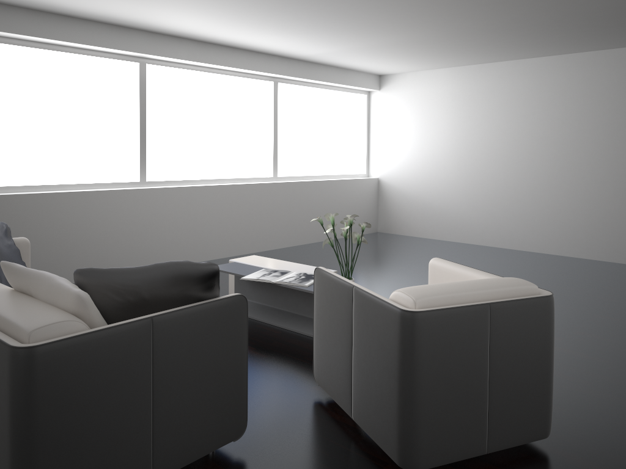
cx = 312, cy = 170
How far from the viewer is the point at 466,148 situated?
7559 mm

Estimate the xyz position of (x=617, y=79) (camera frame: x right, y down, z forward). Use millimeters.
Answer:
(3540, -1057, 6252)

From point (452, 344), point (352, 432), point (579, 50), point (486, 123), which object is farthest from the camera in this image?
point (486, 123)

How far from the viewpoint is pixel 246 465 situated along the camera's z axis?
7.03 ft

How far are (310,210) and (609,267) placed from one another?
145 inches

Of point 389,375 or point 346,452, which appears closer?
point 389,375

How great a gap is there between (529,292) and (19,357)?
191 centimetres

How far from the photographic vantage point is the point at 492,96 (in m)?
7.29

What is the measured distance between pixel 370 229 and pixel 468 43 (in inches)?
137

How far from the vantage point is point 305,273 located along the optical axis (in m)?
4.09

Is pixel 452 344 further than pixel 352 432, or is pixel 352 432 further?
pixel 352 432

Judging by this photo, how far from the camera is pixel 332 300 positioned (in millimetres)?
2591

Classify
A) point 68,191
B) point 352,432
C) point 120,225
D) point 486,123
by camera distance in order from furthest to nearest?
1. point 486,123
2. point 120,225
3. point 68,191
4. point 352,432

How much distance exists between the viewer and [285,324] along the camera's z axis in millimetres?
3862

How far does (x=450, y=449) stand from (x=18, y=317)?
1.64 m

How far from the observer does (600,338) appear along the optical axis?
3.68 metres

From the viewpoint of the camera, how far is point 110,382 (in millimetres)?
1797

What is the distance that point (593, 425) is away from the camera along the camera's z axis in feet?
8.14

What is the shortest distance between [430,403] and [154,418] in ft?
3.33

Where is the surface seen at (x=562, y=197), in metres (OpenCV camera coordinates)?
(3.10, 0.34, 6.69)

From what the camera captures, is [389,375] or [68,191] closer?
[389,375]

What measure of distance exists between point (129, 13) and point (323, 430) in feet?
12.9

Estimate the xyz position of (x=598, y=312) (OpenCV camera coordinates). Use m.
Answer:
(2.27, 1.14, 4.27)
